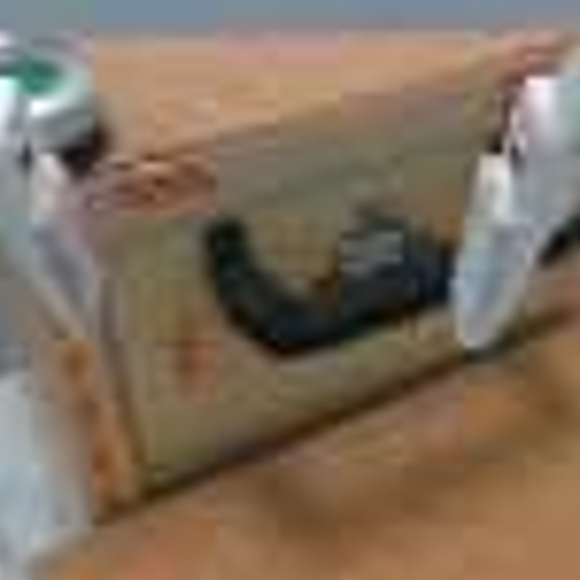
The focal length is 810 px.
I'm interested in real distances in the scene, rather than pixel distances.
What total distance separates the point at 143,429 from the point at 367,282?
0.574ft

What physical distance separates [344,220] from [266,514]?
189mm

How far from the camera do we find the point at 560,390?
22.87 inches

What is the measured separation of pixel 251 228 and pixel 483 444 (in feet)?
0.741

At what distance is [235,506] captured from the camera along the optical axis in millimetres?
514

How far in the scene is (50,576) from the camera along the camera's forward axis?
0.483m

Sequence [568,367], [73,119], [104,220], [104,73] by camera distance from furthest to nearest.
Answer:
[568,367]
[104,73]
[104,220]
[73,119]

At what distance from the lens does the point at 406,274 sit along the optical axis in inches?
16.97

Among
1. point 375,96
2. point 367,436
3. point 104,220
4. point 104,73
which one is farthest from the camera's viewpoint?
point 367,436

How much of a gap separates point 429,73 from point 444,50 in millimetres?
32

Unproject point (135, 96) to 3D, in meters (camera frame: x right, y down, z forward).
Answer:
(-0.085, -0.106, 0.449)

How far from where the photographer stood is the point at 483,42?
489 millimetres

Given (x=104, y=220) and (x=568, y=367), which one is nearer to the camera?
(x=104, y=220)

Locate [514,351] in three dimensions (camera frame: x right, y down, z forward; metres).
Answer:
(0.169, 0.047, 0.613)

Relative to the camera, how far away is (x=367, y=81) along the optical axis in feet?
1.491

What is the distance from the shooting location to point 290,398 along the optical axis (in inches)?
21.67

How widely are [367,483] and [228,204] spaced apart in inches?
8.27

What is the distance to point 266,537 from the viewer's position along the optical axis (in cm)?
49.6

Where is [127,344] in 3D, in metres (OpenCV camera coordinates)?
(-0.091, 0.030, 0.457)

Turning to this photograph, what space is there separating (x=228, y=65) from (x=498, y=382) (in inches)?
11.61

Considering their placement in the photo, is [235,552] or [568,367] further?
[568,367]

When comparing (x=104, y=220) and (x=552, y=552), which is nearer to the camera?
(x=104, y=220)

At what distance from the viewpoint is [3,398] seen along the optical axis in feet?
2.910
